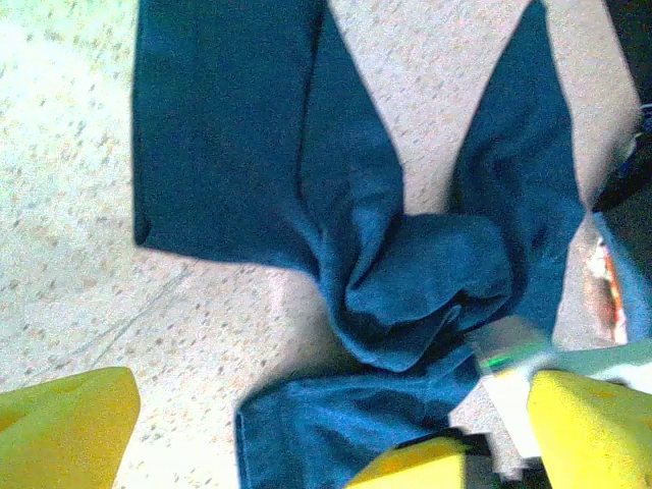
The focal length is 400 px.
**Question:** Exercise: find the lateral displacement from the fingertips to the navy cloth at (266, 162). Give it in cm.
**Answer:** left 3.8cm

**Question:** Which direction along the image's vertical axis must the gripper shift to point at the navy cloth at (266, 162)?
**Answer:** up

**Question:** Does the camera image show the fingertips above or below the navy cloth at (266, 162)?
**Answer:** below

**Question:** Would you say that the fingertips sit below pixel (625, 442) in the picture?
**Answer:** no

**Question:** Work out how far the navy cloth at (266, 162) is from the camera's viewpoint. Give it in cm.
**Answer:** 22.6cm

